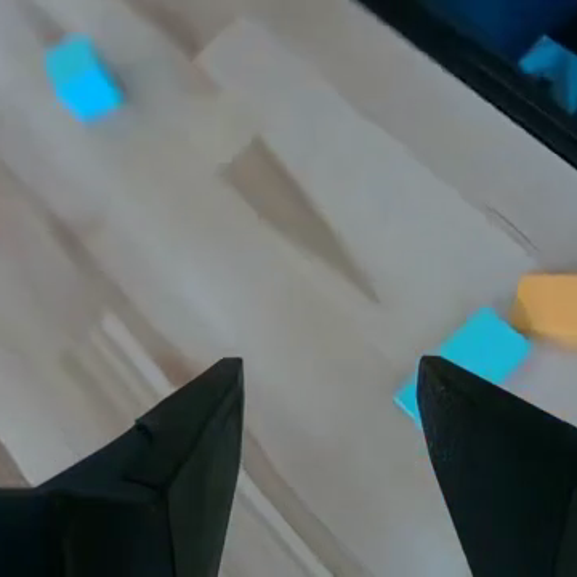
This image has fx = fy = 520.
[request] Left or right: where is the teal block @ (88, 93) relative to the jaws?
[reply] Left
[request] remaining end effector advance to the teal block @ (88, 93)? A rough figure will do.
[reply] About 9 inches
